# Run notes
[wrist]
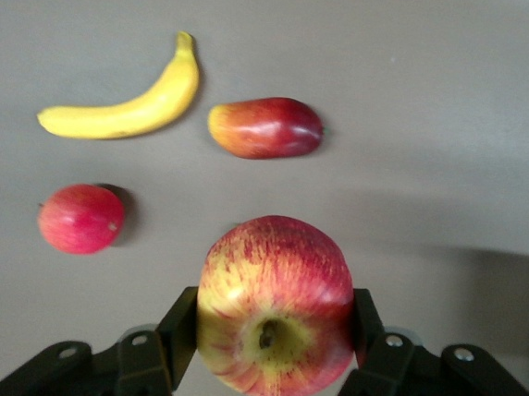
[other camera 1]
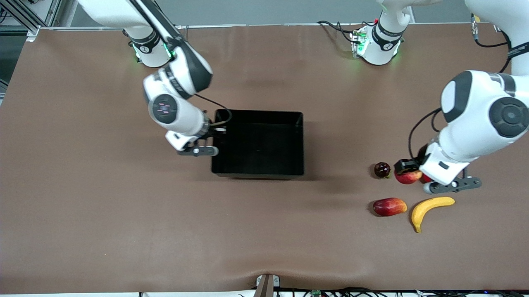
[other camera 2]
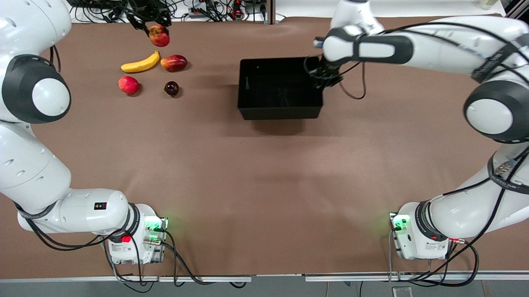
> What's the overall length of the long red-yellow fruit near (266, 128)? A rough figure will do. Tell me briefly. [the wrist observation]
The estimated length of the long red-yellow fruit near (266, 128) is 116 millimetres.
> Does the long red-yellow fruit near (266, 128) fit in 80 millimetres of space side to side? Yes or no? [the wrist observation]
yes
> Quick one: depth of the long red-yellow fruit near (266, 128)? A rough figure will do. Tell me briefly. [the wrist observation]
The long red-yellow fruit near (266, 128) has a depth from the camera of 356 millimetres.
